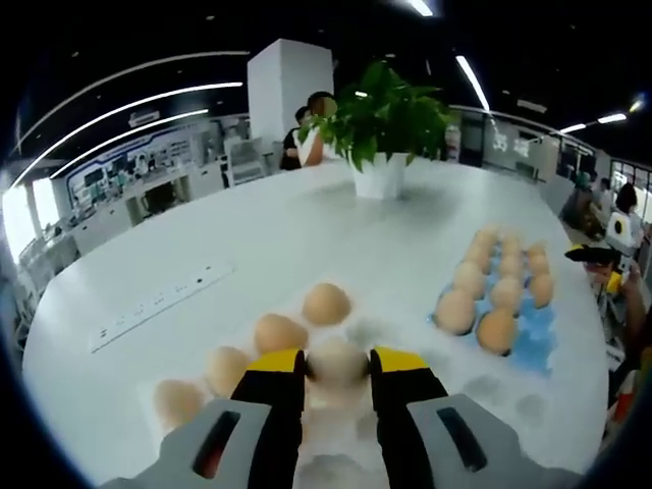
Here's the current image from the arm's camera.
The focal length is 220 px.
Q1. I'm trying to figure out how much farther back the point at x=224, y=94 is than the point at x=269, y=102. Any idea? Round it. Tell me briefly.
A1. Around 110cm deeper.

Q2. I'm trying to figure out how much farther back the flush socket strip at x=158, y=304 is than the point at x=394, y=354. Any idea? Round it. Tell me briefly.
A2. Around 14cm deeper.

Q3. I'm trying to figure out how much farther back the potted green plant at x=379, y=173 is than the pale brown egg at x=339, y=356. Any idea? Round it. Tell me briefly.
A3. Around 42cm deeper.

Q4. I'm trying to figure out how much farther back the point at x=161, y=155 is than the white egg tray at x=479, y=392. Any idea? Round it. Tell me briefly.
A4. Around 357cm deeper.

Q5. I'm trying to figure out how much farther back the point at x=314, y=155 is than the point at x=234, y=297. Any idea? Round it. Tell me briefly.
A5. Around 105cm deeper.

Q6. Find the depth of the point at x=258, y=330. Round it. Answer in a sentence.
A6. It's roughly 15cm from the lens.

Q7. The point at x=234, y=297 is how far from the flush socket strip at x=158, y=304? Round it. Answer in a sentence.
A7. It comes to 13cm.

